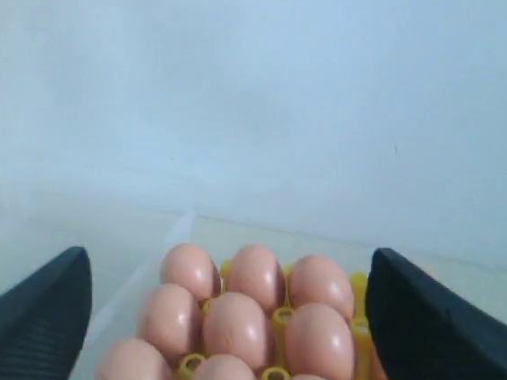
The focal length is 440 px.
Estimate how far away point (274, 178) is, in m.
0.442
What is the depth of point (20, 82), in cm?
51.0
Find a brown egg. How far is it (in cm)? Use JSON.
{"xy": [169, 325], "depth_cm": 27.3}
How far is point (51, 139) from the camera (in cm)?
53.2
